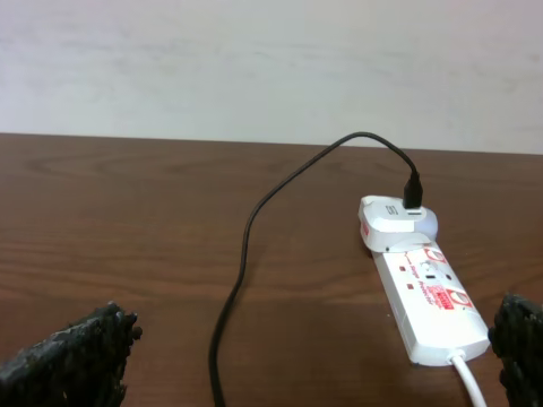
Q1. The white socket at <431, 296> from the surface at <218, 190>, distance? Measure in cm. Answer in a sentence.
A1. The surface at <218, 190> lies at a distance from the white socket at <431, 296> of about 29.0 centimeters.

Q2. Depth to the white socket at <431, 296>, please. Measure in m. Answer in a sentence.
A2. The depth of the white socket at <431, 296> is 0.288 meters.

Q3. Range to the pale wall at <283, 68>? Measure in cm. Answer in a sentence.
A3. The pale wall at <283, 68> has a depth from the camera of 55.4 centimeters.

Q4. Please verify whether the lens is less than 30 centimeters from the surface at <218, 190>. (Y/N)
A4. N

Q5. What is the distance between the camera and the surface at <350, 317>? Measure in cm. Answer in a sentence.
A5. Along the camera's viewing axis, the surface at <350, 317> is 30.5 centimeters out.

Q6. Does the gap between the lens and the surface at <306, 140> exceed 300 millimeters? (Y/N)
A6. Y

